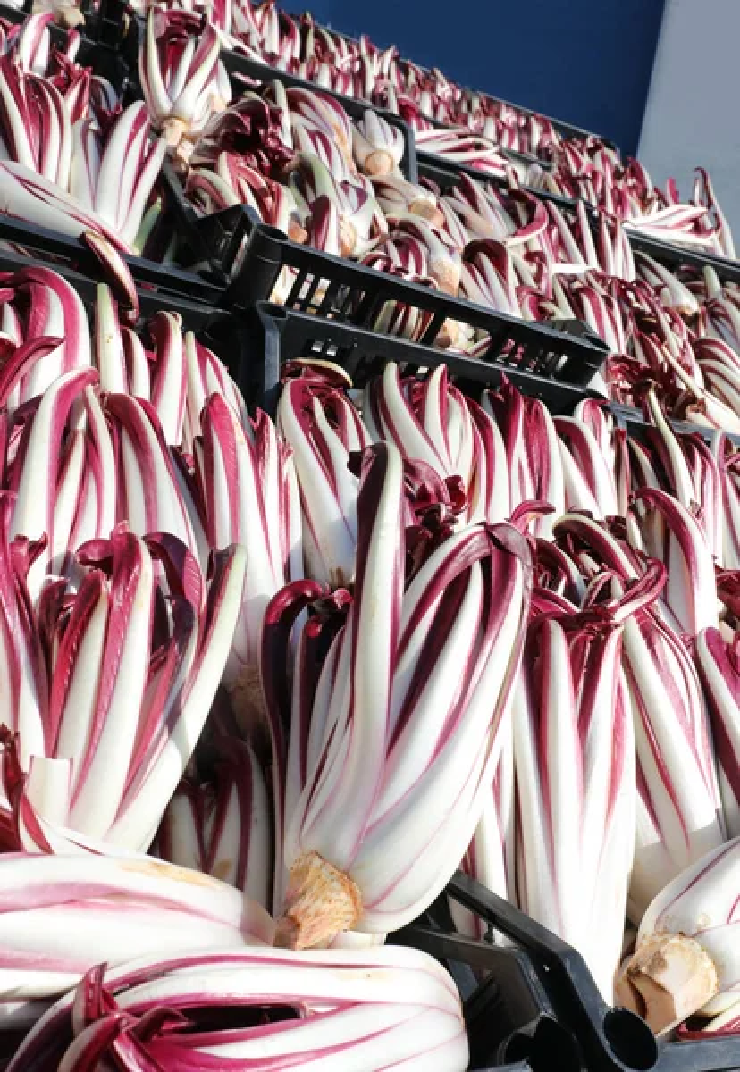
closer to viewer the spot at pixel (692, 896) vs the black plastic crate located at (381, 288) - The spot at pixel (692, 896)
the spot at pixel (574, 737) ↔ the black plastic crate located at (381, 288) distance - 0.489 metres
depth of the spot at pixel (574, 737) - 0.874 metres
